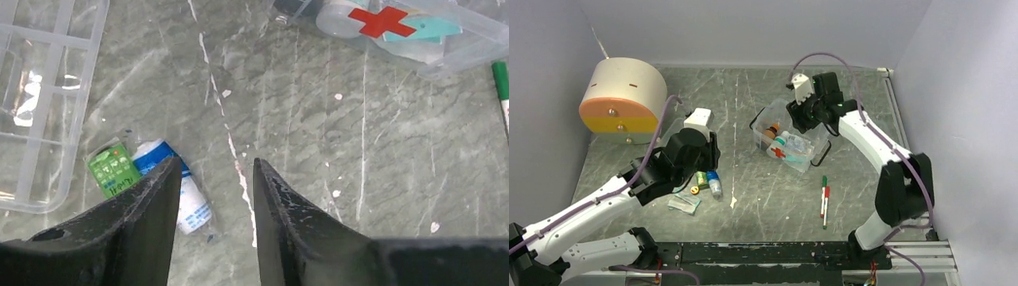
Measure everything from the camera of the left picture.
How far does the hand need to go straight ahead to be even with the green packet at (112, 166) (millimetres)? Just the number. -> 92
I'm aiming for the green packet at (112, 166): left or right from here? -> left
